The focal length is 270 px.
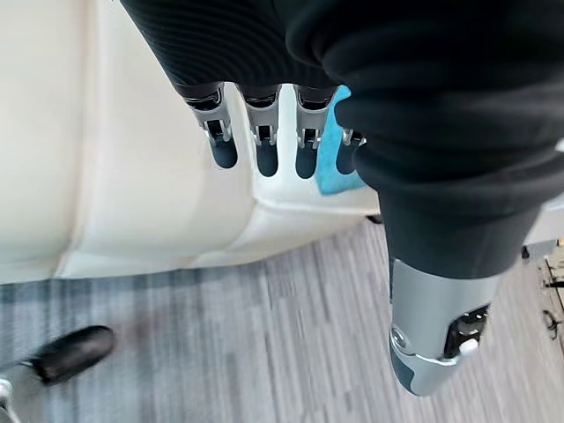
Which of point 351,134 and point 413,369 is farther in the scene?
point 351,134

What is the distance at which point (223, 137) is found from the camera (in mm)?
163

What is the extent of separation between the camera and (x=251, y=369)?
0.69 meters

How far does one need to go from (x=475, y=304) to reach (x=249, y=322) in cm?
71.1

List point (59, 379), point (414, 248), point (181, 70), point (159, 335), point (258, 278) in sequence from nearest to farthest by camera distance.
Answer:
point (414, 248)
point (181, 70)
point (59, 379)
point (159, 335)
point (258, 278)

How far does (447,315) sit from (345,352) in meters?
0.98

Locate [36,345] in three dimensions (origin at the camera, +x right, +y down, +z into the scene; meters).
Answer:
(-0.409, 0.192, 0.447)

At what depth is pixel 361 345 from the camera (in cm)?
101.4

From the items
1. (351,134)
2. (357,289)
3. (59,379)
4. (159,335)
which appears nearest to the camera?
(351,134)

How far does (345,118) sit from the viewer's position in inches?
2.58

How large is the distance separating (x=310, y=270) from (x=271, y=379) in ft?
1.15

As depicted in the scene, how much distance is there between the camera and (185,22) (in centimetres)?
6.8

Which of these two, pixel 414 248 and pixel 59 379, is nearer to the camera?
pixel 414 248

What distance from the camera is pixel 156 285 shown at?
0.60 m

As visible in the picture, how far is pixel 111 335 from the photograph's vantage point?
513 millimetres

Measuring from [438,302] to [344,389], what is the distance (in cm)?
98.0

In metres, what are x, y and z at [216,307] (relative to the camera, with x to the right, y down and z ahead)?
(-0.173, 0.197, 0.671)

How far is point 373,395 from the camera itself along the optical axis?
3.221ft

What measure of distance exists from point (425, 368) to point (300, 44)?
0.284 feet

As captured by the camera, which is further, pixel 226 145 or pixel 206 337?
pixel 206 337

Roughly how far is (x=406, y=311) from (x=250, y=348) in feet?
2.31

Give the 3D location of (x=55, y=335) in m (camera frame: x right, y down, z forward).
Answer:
(-0.395, 0.185, 0.470)

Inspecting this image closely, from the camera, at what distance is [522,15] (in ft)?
0.12
